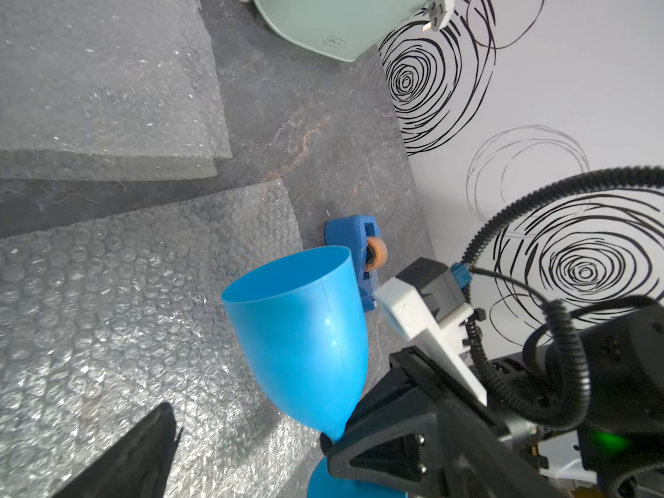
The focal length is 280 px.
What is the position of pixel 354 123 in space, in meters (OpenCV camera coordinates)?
(0.033, -0.194, 0.467)

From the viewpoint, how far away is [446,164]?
2.122ft

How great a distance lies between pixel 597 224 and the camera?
21.57 inches

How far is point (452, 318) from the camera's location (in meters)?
0.183

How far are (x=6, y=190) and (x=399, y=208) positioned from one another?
0.521 m

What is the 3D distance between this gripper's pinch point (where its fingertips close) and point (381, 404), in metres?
0.130

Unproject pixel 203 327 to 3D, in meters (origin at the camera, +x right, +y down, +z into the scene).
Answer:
(-0.105, 0.060, 0.217)

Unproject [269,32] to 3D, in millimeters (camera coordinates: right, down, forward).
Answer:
(-79, -249, 339)

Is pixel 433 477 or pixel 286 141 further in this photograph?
pixel 286 141

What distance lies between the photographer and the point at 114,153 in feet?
0.606

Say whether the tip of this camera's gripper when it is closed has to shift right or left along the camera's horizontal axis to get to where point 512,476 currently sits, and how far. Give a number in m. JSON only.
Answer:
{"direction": "right", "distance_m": 0.049}

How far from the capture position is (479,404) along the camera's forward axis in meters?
0.185

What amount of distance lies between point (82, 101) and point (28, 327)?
14.0 cm

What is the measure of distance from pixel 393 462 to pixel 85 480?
196mm

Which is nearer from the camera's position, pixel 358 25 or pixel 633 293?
pixel 358 25

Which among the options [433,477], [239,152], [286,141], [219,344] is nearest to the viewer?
[433,477]

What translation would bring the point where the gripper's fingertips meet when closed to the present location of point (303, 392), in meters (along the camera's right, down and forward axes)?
(-0.007, 0.024, 0.060)

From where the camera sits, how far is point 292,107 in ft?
1.148

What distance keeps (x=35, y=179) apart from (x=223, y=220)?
125 millimetres

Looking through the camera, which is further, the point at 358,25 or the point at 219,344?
the point at 358,25

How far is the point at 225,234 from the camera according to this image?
9.69 inches

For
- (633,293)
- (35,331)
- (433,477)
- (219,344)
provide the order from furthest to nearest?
1. (633,293)
2. (219,344)
3. (433,477)
4. (35,331)

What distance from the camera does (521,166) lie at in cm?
58.2

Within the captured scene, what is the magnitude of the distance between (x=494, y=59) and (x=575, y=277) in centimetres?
42.0

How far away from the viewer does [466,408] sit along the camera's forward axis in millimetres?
185

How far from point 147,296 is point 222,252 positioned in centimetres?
7.0

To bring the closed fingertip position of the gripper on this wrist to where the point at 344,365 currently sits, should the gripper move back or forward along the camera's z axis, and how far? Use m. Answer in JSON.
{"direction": "forward", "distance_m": 0.063}
